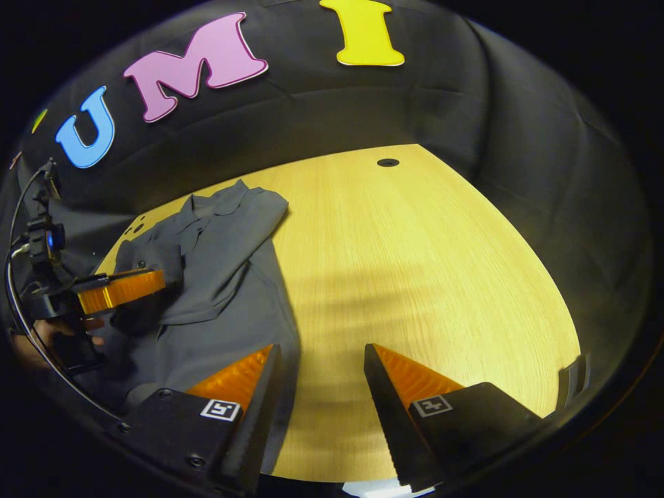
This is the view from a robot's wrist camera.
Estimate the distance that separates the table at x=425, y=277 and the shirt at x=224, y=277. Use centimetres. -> It's about 26.0 cm.
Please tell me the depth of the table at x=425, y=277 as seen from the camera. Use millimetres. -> Approximately 248 mm.
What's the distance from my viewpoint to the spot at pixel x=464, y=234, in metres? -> 0.282 m from the camera.
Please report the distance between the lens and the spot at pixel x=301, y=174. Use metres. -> Around 0.526 m.
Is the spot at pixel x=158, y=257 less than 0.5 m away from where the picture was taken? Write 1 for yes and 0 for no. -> 1
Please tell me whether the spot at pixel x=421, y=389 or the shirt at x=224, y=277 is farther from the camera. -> That's the shirt at x=224, y=277.
